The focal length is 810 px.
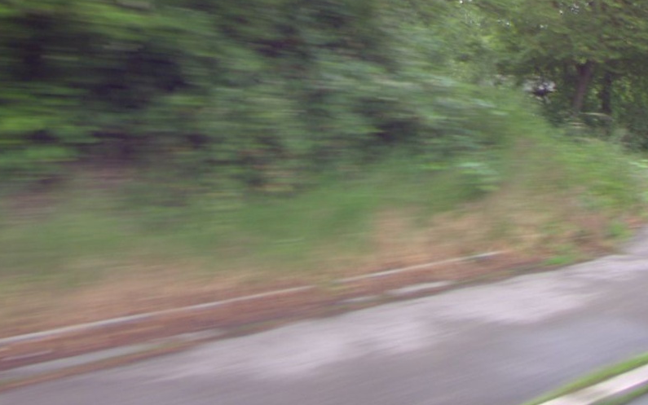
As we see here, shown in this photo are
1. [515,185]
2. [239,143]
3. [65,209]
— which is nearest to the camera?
[65,209]

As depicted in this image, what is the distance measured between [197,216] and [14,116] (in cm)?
158

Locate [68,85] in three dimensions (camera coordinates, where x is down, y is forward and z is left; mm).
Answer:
(-861, 6089, 1960)

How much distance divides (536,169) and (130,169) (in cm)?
441

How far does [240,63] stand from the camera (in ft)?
23.1

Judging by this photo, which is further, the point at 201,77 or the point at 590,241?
the point at 590,241

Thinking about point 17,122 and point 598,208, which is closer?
point 17,122

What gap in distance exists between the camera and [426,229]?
25.1ft

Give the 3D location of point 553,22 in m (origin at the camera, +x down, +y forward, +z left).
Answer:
(-5.27, 24.37, -6.94)

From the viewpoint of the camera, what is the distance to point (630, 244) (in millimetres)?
8834

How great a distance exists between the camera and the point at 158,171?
688 centimetres

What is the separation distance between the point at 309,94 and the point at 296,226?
7.39 ft

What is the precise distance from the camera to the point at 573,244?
332 inches

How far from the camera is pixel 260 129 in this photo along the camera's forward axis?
6962 millimetres

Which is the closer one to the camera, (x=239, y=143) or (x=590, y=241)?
(x=239, y=143)

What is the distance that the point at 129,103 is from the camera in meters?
7.11

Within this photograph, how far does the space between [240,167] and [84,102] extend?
1439mm

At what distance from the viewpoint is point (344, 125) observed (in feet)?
25.5

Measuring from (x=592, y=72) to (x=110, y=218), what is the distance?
25.4 meters

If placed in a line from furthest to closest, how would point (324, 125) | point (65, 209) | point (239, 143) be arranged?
point (324, 125), point (239, 143), point (65, 209)

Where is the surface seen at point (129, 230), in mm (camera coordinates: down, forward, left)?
(190, 5895, 1422)

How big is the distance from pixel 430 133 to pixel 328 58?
150cm

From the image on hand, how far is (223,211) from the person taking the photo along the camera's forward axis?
6.55 meters
